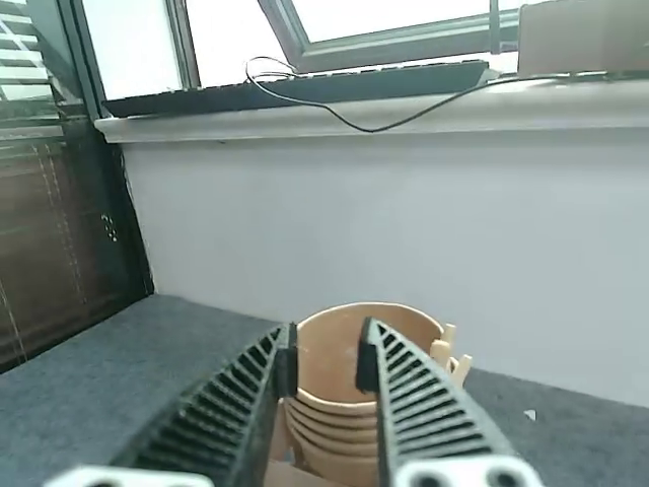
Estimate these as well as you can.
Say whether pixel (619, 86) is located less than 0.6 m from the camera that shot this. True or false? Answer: True.
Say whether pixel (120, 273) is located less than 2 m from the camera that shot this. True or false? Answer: True.
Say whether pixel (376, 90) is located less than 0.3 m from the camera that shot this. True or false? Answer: False.
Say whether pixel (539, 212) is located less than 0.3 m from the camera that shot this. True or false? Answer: False.
